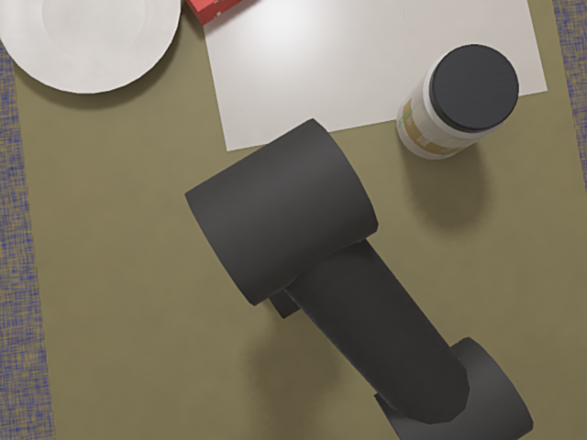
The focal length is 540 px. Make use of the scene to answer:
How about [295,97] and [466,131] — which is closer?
[466,131]

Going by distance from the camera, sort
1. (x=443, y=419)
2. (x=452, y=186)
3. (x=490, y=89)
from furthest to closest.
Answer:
(x=452, y=186) → (x=490, y=89) → (x=443, y=419)

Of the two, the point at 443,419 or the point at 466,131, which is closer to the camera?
the point at 443,419

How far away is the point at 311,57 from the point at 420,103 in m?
0.17

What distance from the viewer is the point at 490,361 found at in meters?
0.34

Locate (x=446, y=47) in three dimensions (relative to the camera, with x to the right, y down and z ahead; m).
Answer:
(0.184, -0.208, 0.651)

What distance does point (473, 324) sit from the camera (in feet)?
2.07

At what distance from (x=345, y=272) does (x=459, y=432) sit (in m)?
0.14

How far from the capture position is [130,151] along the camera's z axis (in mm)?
633

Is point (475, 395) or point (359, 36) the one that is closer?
point (475, 395)

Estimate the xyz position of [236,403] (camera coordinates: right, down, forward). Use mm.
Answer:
(-66, 210, 618)

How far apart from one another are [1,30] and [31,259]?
1.07 m

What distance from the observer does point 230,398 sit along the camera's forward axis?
61.8cm

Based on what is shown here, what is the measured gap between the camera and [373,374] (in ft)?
1.04

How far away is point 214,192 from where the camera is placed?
263mm

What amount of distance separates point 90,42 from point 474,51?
1.417 ft

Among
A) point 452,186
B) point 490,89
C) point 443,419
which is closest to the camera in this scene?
point 443,419

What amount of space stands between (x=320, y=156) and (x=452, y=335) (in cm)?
44.2

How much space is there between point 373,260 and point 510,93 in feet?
0.97

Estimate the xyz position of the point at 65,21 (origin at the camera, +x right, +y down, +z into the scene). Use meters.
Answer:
(-0.269, -0.234, 0.636)

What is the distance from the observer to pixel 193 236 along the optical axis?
629mm

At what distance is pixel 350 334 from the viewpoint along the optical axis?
0.30m

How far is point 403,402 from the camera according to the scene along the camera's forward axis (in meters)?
0.33
